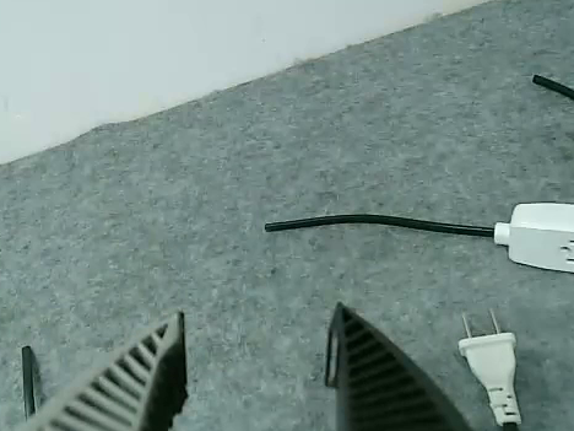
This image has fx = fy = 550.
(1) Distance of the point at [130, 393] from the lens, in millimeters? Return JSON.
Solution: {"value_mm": 95}
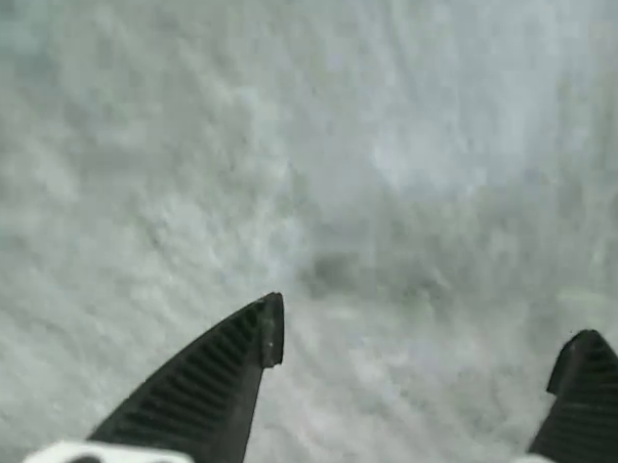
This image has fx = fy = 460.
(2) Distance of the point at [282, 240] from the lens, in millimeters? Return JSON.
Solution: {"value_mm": 121}
